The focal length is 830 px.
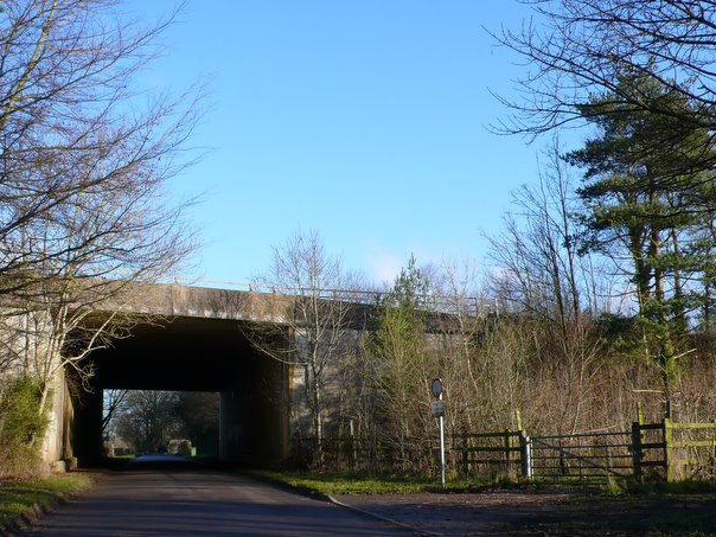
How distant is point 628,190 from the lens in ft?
33.4

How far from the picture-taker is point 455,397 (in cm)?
2468

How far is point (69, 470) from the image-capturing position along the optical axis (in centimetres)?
3344

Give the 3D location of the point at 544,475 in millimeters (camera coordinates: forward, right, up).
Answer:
(20185, 4549, -5055)

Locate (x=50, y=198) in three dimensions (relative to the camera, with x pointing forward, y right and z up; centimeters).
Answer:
(956, -356, 81)

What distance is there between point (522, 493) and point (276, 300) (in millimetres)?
16248

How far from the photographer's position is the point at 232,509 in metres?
16.7

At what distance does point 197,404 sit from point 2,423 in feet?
188

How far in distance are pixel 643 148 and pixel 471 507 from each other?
8550 mm

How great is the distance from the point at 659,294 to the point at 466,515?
62.5ft

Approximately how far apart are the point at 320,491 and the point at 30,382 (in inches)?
411

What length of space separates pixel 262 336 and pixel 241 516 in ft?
60.5

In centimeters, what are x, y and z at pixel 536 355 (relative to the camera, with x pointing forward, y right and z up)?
(2939, 633, -307)

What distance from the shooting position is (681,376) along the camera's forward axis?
2928 cm

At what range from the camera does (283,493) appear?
21.6 meters

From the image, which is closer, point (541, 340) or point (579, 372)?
point (579, 372)

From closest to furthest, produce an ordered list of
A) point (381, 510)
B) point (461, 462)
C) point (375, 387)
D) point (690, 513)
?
point (690, 513), point (381, 510), point (461, 462), point (375, 387)

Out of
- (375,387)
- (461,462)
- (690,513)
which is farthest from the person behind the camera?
(375,387)

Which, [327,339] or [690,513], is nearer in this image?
[690,513]

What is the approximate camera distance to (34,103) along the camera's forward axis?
31.4 ft

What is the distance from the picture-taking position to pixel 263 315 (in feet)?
106

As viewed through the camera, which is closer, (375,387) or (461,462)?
(461,462)

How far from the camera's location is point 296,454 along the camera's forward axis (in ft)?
102
